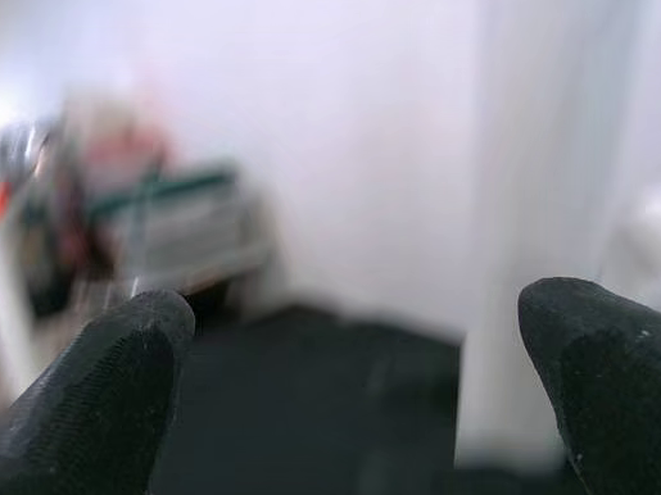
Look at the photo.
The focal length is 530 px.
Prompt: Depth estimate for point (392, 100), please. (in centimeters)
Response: 73.9

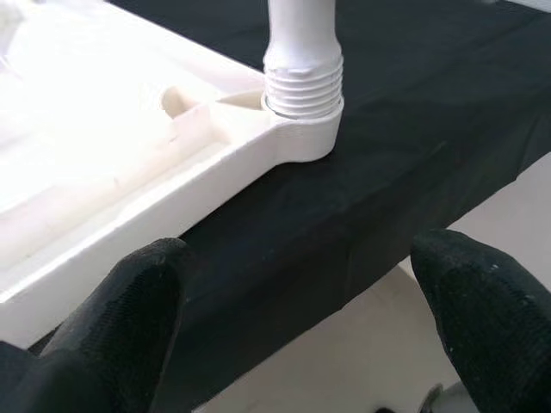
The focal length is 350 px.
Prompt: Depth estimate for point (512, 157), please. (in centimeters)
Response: 31.7

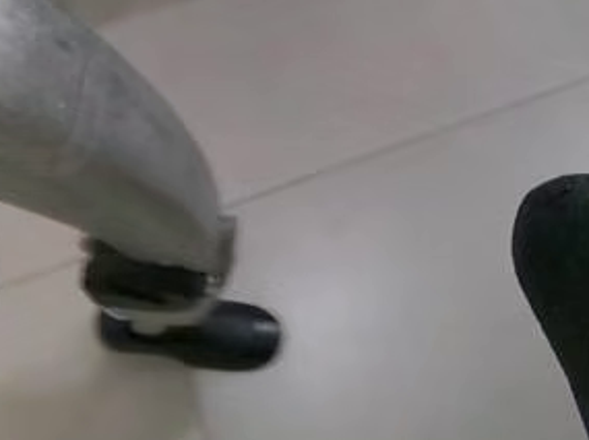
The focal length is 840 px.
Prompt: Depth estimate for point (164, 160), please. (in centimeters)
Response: 37.9

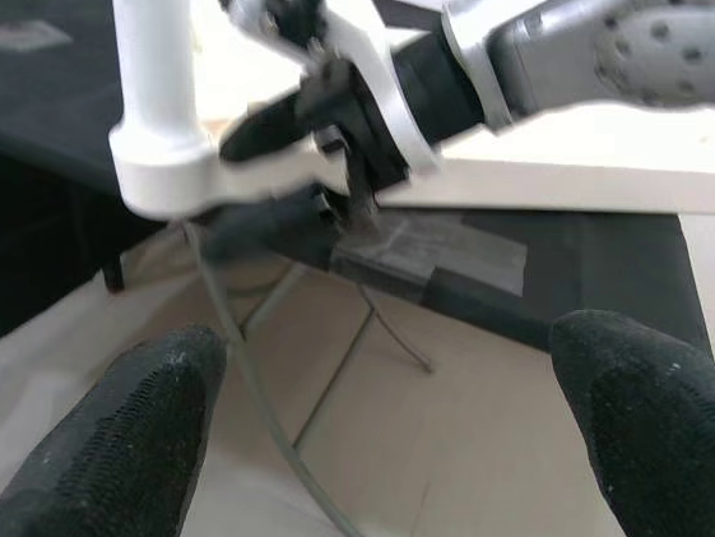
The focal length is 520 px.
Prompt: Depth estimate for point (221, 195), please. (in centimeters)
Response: 31.0

